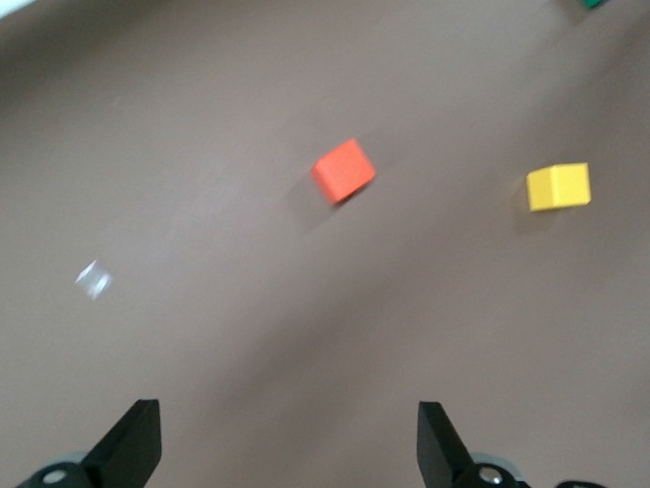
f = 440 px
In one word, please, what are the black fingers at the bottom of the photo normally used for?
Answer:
Gripping
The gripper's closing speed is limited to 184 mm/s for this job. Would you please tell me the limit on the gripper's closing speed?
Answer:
184 mm/s
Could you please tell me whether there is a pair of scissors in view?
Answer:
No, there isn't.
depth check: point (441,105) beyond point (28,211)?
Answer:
Yes
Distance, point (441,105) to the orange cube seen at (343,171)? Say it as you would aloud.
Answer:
Seventeen centimetres
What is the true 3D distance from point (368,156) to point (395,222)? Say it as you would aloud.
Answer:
Nine centimetres
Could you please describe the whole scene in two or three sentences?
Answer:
A few small blocks, including a red-orange one, a yellow one and a clear one, are spread out on a plain grey-brown surface. Part of a green object shows at the top right edge. Two black gripper fingers reach in from the bottom of the photo.
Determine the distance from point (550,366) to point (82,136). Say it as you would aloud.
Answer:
Sixty-four centimetres
